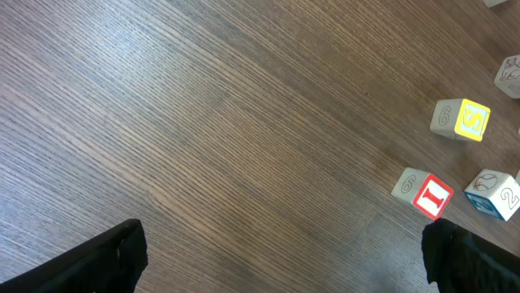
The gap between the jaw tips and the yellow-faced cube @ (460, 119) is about 8.1 inches.
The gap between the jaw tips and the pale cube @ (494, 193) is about 9.4 inches.
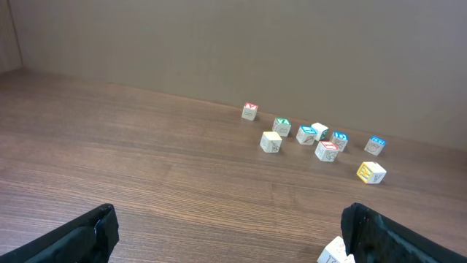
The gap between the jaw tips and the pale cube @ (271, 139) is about 14.4 inches.
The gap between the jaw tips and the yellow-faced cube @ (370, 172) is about 16.4 inches.
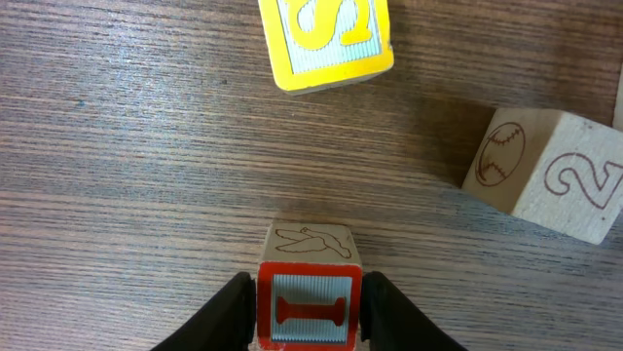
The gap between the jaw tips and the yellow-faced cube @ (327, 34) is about 2.8 inches.
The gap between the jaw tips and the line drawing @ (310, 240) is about 0.6 inches.
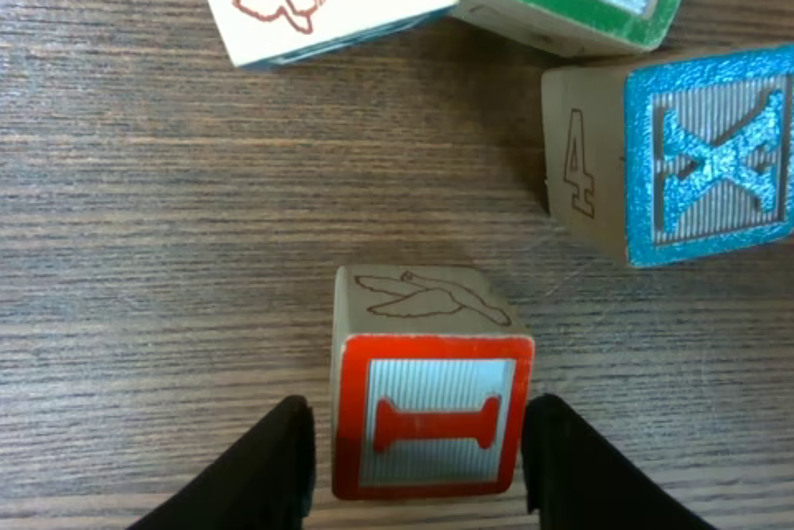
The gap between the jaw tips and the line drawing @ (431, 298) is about 0.9 inches.
